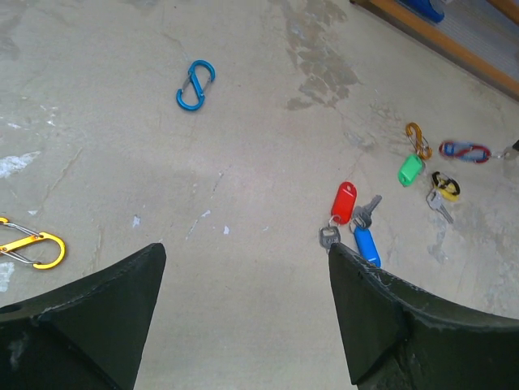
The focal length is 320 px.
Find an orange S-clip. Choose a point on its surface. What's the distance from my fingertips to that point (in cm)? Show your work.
Where the fingertips would meet: pixel (246, 251), depth ≈ 14.8 cm
Orange S-clip: pixel (8, 249), depth ≈ 19.2 cm
Forward = object depth - fingertip depth = 19.2 - 14.8 = 4.4 cm
Right of the fingertips ≈ -14.9 cm
Down from the fingertips ≈ 0.7 cm
Total distance = √(forward² + right² + down²) = √(4.4² + (-14.9)² + 0.7²) = 15.6 cm
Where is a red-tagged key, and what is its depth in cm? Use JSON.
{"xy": [346, 194], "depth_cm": 32.7}
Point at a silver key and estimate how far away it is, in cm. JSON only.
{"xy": [435, 199], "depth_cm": 39.3}
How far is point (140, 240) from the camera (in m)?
0.232
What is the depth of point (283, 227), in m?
0.289
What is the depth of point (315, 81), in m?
0.343
